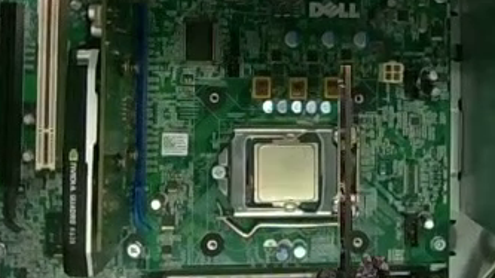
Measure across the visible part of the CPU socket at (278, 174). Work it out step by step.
True size: about 4.6 cm
Endpoints: (278, 128), (278, 217)
Apparent size = 217 - 128 = 89 px
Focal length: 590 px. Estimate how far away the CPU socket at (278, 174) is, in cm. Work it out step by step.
Depth = focal length * true size / apparent size = 590 * 4.6 / 89 = 30.5 cm
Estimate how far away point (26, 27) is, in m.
0.29
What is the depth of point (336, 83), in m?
0.30
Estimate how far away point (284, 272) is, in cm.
30.5
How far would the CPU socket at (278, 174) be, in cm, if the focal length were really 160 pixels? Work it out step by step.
Depth = focal length * true size / apparent size = 160 * 4.6 / 89 = 8.3 cm
